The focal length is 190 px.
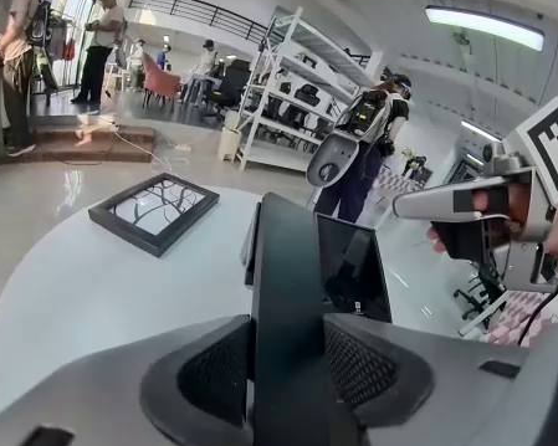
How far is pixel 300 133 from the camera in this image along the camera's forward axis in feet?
7.866

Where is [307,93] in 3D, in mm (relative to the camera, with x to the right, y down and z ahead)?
(442, -2067, 2630)

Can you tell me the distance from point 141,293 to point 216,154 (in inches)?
101.30

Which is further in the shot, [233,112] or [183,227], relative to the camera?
[233,112]

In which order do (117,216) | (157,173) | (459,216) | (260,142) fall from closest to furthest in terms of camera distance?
(459,216) < (117,216) < (157,173) < (260,142)

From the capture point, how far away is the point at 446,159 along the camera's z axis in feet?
12.046

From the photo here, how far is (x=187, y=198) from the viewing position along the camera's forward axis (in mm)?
261

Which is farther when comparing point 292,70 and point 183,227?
point 292,70

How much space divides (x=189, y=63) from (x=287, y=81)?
4574 millimetres

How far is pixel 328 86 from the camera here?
222.4 centimetres

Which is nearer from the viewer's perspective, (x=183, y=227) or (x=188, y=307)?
(x=188, y=307)

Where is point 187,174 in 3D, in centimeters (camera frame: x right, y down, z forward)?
(-88.7, -46.9, 168.6)

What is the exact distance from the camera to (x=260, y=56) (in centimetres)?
191.7

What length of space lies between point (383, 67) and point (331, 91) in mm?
1417

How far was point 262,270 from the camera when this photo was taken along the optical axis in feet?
0.326

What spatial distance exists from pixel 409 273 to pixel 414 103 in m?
5.026

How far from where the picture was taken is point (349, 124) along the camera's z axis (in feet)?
3.982

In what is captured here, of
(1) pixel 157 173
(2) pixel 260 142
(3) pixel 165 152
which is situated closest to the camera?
(1) pixel 157 173

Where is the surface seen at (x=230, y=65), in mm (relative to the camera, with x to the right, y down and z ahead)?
(-830, -2660, 2576)

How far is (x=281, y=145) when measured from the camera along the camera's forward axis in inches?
129.47

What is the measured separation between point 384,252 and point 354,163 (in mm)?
1274

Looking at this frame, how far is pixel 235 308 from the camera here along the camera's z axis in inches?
6.51

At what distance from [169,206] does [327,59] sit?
10.437 ft
